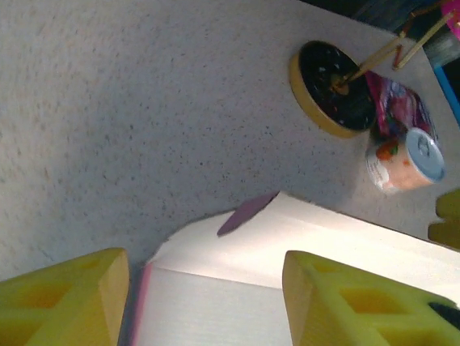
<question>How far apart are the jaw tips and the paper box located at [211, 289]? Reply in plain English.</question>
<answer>My estimate: 20.9 cm.</answer>
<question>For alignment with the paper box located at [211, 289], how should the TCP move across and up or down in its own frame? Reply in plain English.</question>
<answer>Move 0.5 cm right and 16.5 cm down.</answer>
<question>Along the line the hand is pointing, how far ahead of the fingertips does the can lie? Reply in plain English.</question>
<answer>28.7 cm in the pointing direction.</answer>
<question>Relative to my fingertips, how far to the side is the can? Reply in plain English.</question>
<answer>My estimate is 25.7 cm right.</answer>
